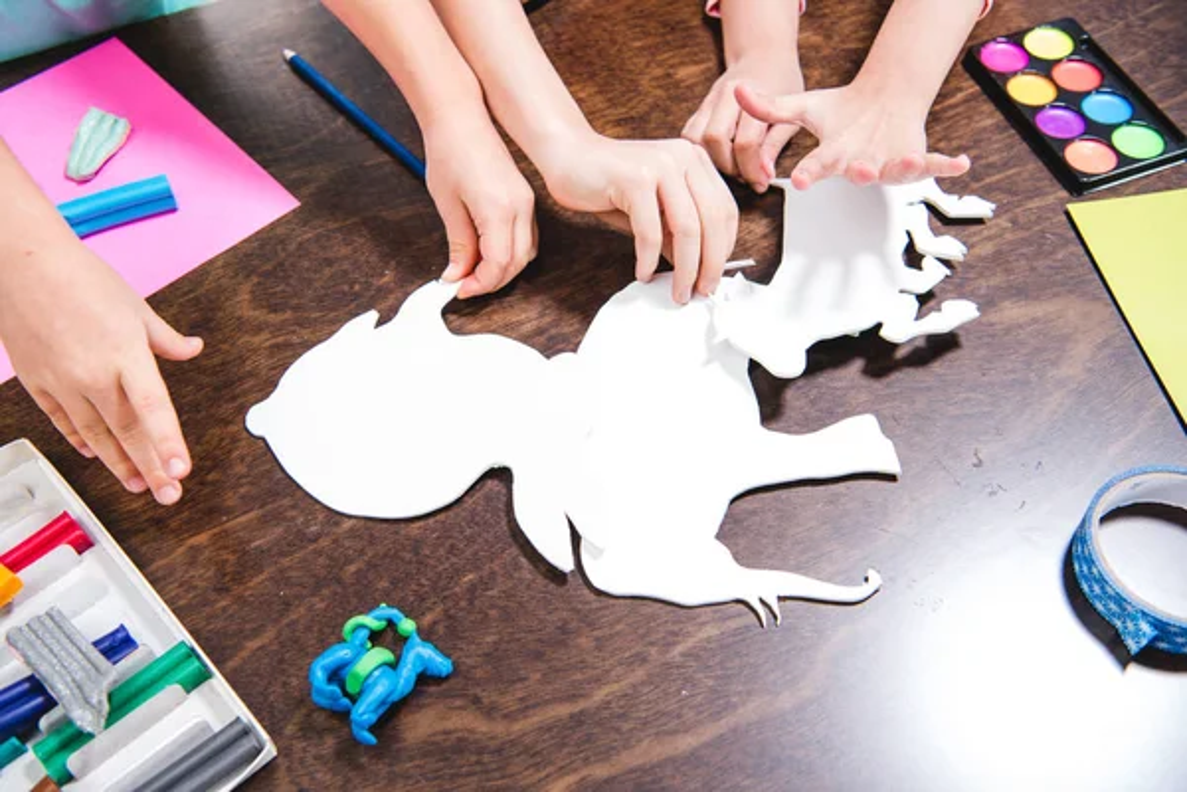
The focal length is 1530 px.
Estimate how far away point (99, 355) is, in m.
0.777
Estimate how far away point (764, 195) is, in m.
0.935
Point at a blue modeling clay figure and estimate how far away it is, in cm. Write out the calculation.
Pixel: (372, 670)
Endpoints: (319, 705), (420, 638)
Span in the image = √((420 - 319)² + (705 - 638)²) = 121 px
Physical span ≈ 6.0 cm
Depth = focal length · physical span / span in the image = 1530 · 6.0 / 121 = 75.9 cm
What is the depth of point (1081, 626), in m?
0.782
